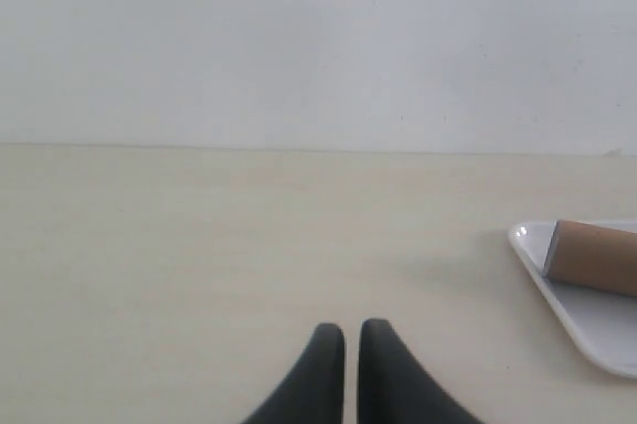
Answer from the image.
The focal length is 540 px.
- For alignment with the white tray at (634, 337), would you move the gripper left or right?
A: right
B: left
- A
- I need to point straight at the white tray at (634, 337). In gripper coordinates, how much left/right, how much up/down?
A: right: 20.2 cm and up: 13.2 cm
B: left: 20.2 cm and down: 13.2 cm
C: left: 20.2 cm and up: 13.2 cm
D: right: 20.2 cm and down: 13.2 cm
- D
